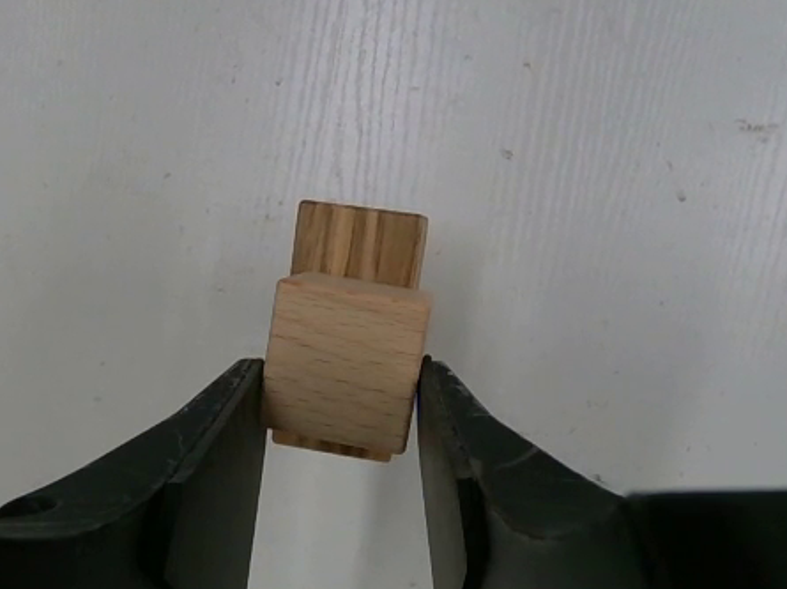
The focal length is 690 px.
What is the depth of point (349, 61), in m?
0.258
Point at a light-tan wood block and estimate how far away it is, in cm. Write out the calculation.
Location: (347, 335)
Opposite edges: (269, 348), (416, 375)
Apparent size = √((416 - 269)² + (375 - 348)²) = 149 px
Physical size ≈ 2.8 cm
Distance = focal length × physical size / apparent size = 690 × 2.8 / 149 = 13.0 cm
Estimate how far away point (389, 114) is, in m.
0.258
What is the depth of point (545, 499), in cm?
7.4
